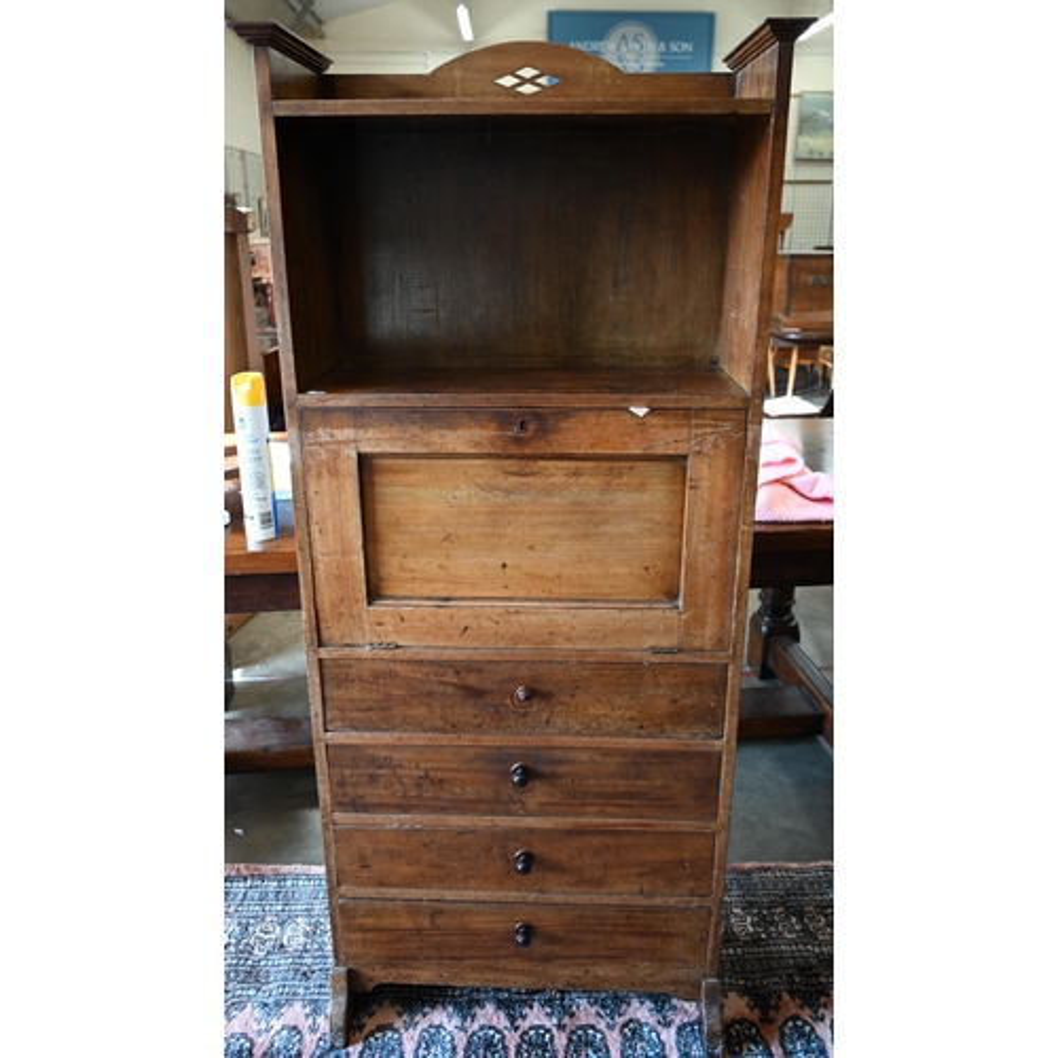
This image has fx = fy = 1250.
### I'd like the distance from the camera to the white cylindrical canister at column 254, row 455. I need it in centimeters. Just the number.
206.6

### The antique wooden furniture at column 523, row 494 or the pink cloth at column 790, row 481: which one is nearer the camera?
antique wooden furniture

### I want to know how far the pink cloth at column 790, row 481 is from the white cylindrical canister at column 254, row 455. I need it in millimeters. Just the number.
975

